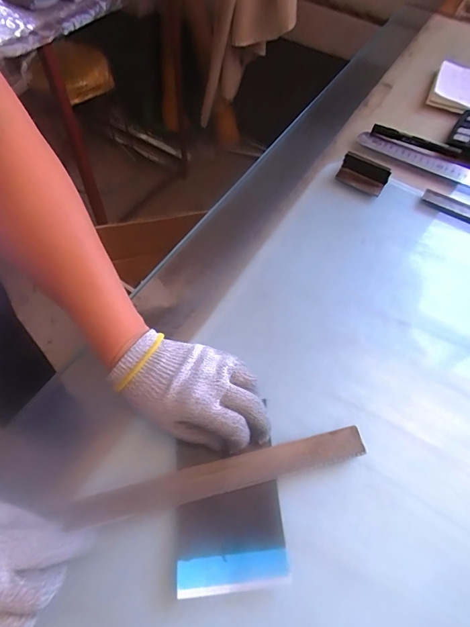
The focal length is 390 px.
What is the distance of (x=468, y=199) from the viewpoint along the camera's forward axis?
23.54 inches

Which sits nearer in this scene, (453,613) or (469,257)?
(453,613)

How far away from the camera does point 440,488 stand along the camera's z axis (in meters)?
0.381

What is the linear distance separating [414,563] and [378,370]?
18.2 cm

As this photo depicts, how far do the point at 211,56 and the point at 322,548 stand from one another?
1692 millimetres

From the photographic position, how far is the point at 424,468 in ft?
1.274

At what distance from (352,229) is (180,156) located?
1.425m

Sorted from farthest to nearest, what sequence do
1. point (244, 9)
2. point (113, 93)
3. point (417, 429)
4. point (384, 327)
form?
1. point (113, 93)
2. point (244, 9)
3. point (384, 327)
4. point (417, 429)

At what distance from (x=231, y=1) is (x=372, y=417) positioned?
4.747 ft

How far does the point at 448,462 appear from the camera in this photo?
0.393 meters

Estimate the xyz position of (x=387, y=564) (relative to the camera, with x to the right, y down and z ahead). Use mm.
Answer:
(140, 229, 355)

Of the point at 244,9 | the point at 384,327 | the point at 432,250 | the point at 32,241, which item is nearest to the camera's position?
the point at 32,241

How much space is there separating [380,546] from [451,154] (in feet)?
1.958

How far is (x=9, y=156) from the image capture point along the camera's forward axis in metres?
0.292

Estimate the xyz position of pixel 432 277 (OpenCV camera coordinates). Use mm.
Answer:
(255, -46, 502)

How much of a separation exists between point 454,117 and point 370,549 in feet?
2.501

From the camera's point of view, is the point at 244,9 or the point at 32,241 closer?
the point at 32,241

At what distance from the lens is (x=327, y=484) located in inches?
14.77

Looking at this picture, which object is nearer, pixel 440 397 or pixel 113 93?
pixel 440 397

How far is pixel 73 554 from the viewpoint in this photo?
0.297 meters

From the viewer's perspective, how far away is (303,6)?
1.407 m

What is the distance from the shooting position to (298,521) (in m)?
0.352

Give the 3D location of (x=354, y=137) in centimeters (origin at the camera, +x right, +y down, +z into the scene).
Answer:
(19.9, -29.3, 64.7)
